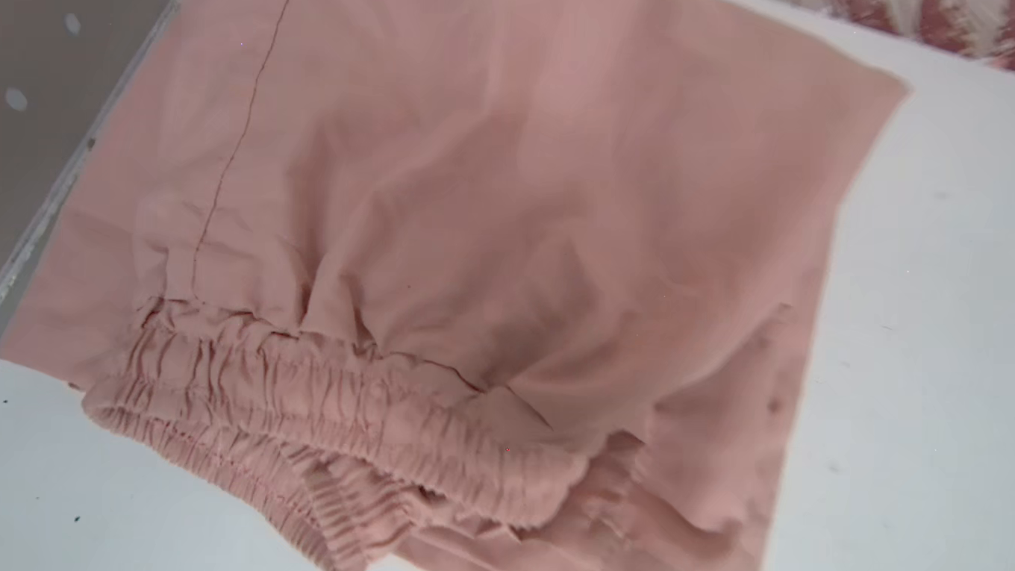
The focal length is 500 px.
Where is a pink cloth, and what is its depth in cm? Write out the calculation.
Pixel: (433, 269)
Endpoints: (91, 156), (802, 365)
Span in the image = √((802 − 91)² + (365 − 156)²) = 741 px
Physical span ≈ 32.1 cm
Distance = focal length × physical span / span in the image = 500 × 32.1 / 741 = 21.7 cm
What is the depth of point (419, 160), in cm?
20.6
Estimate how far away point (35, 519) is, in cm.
20.5
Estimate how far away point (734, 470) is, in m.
0.20
